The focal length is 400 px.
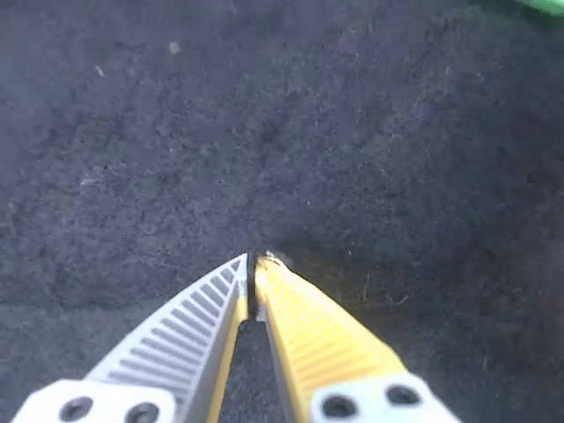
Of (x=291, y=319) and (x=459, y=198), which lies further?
(x=459, y=198)

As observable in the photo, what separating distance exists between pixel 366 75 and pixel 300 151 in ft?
0.101

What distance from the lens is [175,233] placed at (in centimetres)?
13.5

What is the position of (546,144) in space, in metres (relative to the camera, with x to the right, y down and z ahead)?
(0.087, -0.020, 0.128)

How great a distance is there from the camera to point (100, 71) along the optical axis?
4.97 inches

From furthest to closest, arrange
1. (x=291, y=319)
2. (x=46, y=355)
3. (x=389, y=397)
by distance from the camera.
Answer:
(x=46, y=355) > (x=291, y=319) > (x=389, y=397)

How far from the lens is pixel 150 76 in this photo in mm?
126

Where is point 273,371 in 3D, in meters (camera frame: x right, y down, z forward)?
(0.000, 0.058, 0.143)

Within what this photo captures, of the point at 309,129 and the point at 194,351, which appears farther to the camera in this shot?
the point at 309,129

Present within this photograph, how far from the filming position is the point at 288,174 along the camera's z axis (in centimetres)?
13.0

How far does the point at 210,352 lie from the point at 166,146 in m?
0.070

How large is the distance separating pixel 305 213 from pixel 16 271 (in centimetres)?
10.1

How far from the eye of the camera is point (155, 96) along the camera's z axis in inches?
5.01

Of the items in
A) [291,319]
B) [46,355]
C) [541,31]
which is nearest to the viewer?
[291,319]

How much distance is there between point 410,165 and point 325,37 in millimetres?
48

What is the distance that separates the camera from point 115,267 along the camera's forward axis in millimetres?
137

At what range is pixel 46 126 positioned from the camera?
0.425 feet

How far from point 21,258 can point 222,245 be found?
6.9 centimetres

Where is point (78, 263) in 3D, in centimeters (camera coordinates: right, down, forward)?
(-6.6, 2.0, 13.7)

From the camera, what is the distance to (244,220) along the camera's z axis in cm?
13.3

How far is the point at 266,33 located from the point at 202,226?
0.211 feet

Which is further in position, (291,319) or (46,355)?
(46,355)

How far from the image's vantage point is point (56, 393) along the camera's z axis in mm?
70
